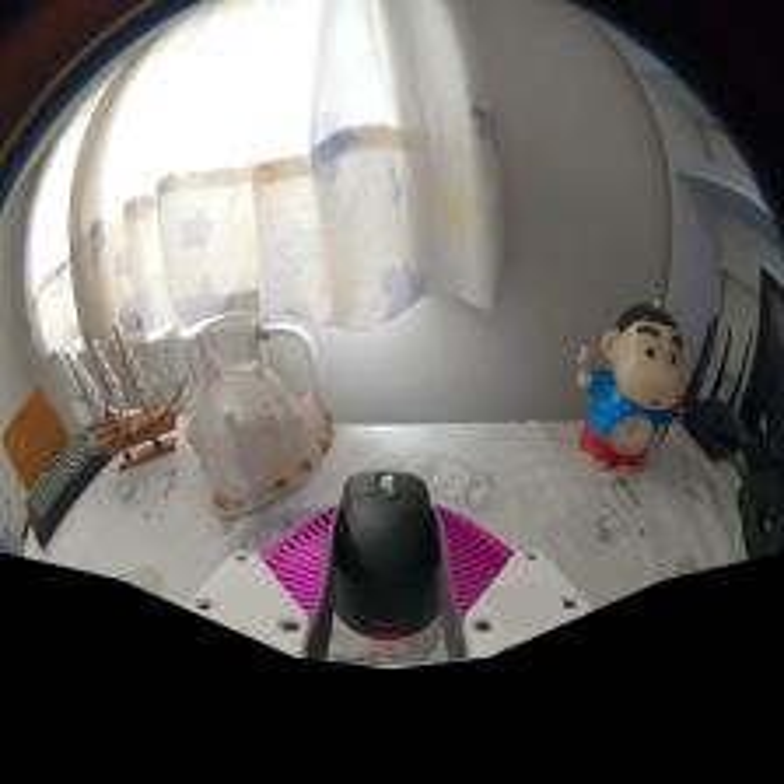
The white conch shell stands 14.8 centimeters high.
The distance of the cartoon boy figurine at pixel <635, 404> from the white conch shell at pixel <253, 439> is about 43.6 centimeters.
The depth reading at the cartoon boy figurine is 27.9 centimeters.
